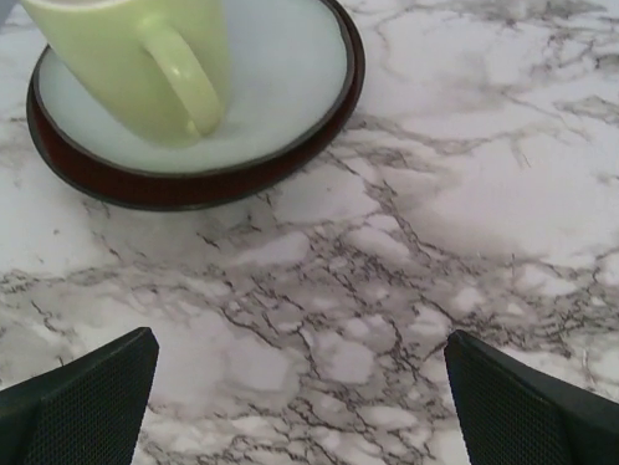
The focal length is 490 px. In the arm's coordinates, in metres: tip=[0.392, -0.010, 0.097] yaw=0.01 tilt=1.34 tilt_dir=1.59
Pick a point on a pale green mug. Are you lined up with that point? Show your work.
Pale green mug: at (134, 54)
Going straight down, the gripper lands at: (301, 401)
Error right in the picture ≈ -0.061 m
Error up in the picture ≈ 0.115 m
Picture right, in the arm's axes = (cos(yaw), sin(yaw)) = (cos(0.01), sin(0.01)) = (1.000, 0.010)
Picture up, in the arm's axes = (-sin(yaw), cos(yaw)) = (-0.010, 1.000)
Move = error right × picture right + error up × picture up = -0.061 × (1.000, 0.010) + 0.115 × (-0.010, 1.000) = (-0.062, 0.114) m
New position = tip + move = (0.392, -0.010) + (-0.062, 0.114) = (0.330, 0.104) m
Distance to move = √((-0.062)² + 0.114²) = 0.130 m
Lined up (within 0.02 m)? 0.130 ≥ 0.02, so no
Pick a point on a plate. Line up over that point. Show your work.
Plate: at (296, 66)
Going straight down, the gripper lands at: (301, 401)
Error right in the picture ≈ -0.002 m
Error up in the picture ≈ 0.196 m
Picture right, in the arm's axes = (cos(yaw), sin(yaw)) = (cos(0.01), sin(0.01)) = (1.000, 0.010)
Picture up, in the arm's axes = (-sin(yaw), cos(yaw)) = (-0.010, 1.000)
Move = error right × picture right + error up × picture up = -0.002 × (1.000, 0.010) + 0.196 × (-0.010, 1.000) = (-0.004, 0.196) m
New position = tip + move = (0.392, -0.010) + (-0.004, 0.196) = (0.388, 0.186) m
Distance to move = √((-0.004)² + 0.196²) = 0.196 m
Lined up before moving (within 0.02 m)? 0.196 ≥ 0.02, so no
